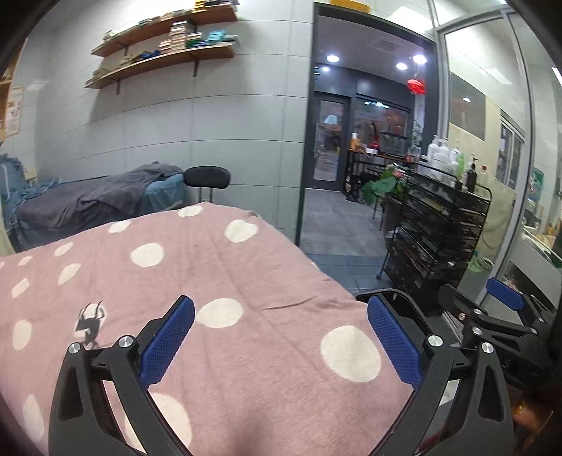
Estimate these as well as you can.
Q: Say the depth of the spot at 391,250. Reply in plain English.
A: I'd say 139.3 cm.
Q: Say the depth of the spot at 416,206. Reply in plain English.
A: I'd say 112.7 cm.
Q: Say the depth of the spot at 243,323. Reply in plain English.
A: I'd say 25.1 cm.
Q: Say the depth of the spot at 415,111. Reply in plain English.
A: I'd say 351.0 cm.
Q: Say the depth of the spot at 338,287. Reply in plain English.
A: I'd say 30.4 cm.
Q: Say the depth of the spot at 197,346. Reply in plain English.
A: I'd say 20.4 cm.
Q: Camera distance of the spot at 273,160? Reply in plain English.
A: Approximately 130.8 cm.
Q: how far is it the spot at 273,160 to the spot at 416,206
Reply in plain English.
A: About 93.8 cm apart.
